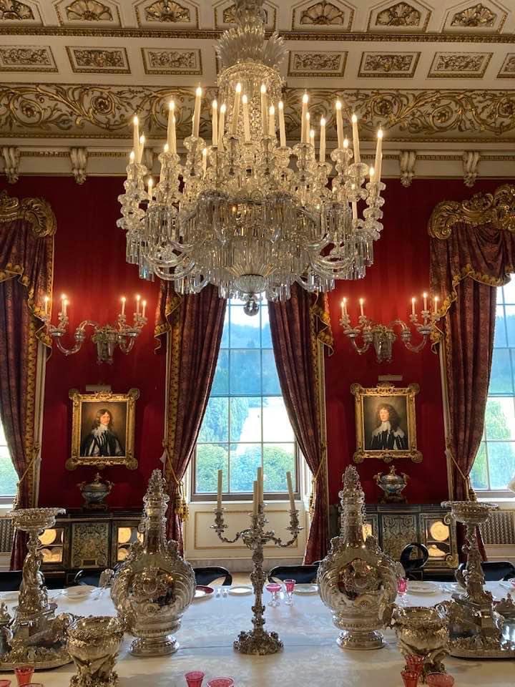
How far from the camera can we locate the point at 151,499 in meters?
2.41

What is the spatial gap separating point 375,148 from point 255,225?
405cm

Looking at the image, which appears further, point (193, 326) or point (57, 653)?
point (193, 326)

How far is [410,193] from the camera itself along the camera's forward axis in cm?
713

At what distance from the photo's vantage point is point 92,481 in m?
6.36

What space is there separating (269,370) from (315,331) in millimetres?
907

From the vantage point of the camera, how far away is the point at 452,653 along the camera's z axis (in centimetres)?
218

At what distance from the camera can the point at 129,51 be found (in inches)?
225

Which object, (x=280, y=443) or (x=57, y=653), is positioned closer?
(x=57, y=653)

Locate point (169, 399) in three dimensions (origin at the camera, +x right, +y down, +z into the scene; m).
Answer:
(-1.00, 0.64, 6.53)

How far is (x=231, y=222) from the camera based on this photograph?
3402 mm

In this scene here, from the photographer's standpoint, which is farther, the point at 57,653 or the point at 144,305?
the point at 144,305

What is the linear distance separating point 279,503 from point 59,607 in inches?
161

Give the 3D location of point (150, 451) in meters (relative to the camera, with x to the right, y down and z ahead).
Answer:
(-1.22, 1.24, 6.52)

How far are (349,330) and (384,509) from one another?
1986 millimetres

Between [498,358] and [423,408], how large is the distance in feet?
4.64

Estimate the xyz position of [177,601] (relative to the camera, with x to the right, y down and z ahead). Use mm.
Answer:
(-313, 1012, 2242)

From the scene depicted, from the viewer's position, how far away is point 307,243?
12.0 ft

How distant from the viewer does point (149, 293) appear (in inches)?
269

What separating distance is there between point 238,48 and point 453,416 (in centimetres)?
461

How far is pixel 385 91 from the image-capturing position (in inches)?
248
